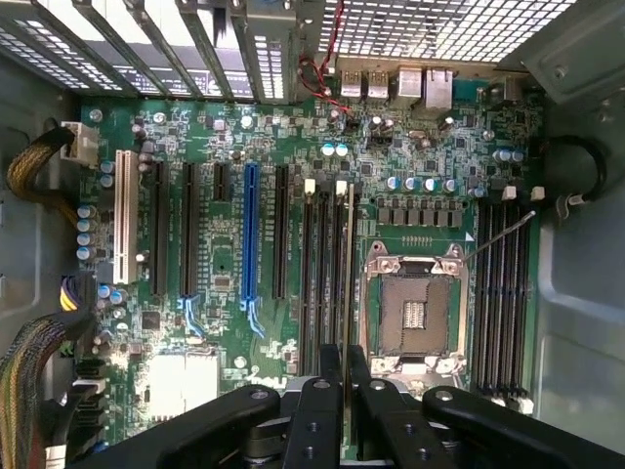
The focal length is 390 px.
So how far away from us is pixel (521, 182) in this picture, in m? approx. 0.271 m
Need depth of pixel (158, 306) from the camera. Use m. approx. 0.262 m
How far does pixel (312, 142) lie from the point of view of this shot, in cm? approx. 26.5 cm
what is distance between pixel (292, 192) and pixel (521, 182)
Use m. approx. 0.163 m
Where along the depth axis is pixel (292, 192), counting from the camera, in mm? approx. 264 mm
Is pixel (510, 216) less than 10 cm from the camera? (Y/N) N
